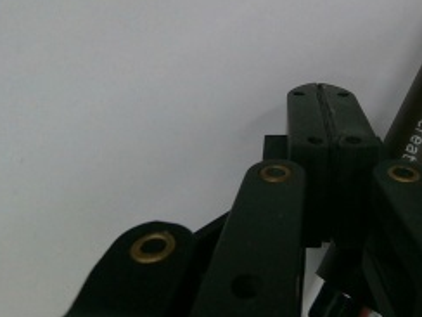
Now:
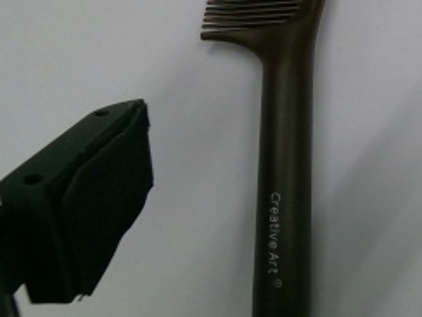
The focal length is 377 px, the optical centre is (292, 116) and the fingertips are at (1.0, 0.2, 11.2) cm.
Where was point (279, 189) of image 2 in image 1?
out of view
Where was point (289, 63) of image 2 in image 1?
out of view
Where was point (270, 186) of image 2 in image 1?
[419, 113]
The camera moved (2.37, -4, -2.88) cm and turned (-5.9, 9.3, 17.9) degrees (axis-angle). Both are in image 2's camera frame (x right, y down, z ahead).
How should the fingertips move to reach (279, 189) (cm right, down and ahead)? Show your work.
In image 1: out of view, so can't triangulate
Depth by eye ≈ 12.3 cm
Right of the camera = (x − centre x) × depth ÷ focal length = (279 − 292) × 12.3 ÷ 377 = -0.4 cm
Down from the camera = (y − centre y) × depth ÷ focal length = (189 − 116) × 12.3 ÷ 377 = 2.4 cm
From the fingertips = (right, down, depth) − fingertips = (-0.4, 2.4, 12.3) − (1.0, 0.2, 11.2) = (-1.4, 2.2, 1.1) cm
Between the fingers? no
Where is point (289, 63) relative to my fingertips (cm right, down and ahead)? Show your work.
In image 1: out of view, so can't triangulate
Depth by eye ≈ 13.6 cm
Right of the camera = (x − centre x) × depth ÷ focal length = (289 − 292) × 13.6 ÷ 377 = -0.1 cm
Down from the camera = (y − centre y) × depth ÷ focal length = (63 − 116) × 13.6 ÷ 377 = -1.9 cm
From the fingertips = (right, down, depth) − fingertips = (-0.1, -1.9, 13.6) − (1.0, 0.2, 11.2) = (-1.1, -2.1, 2.4) cm
Between the fingers? no
